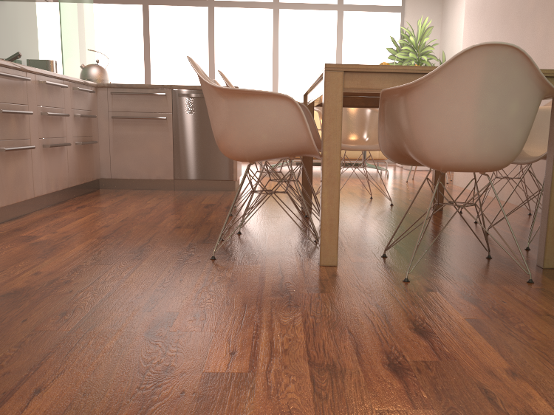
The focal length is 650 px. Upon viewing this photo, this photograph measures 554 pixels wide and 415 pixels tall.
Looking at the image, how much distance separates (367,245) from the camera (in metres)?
3.21

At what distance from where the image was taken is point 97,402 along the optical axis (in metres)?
1.33

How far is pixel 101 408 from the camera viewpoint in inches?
51.1

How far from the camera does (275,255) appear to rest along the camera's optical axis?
9.55 feet

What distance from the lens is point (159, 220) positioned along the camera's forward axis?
3.96m

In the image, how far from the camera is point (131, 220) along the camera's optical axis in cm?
395

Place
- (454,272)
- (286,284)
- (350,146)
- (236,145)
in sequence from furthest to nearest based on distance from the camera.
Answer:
1. (350,146)
2. (236,145)
3. (454,272)
4. (286,284)

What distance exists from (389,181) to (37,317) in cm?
575

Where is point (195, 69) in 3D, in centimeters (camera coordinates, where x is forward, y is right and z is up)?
(281, -34, 57)

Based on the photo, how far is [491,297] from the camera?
221 centimetres

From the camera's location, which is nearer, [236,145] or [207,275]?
[207,275]

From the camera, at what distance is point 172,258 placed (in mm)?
2817

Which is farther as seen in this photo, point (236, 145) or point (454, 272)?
point (236, 145)

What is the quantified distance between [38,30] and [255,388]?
10.5 m

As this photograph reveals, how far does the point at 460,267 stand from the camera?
2.71 metres

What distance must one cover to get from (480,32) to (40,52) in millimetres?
7239

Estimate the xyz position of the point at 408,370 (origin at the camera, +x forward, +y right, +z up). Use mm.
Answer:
(1521, 315, -389)

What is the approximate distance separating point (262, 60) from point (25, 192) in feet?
23.4

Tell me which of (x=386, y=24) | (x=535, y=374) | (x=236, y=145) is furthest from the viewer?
(x=386, y=24)

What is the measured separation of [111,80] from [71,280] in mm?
8880

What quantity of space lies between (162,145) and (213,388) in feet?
15.0

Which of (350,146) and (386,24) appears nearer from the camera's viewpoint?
(350,146)

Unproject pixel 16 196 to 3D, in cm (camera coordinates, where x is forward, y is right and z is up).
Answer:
(395, -154, 6)
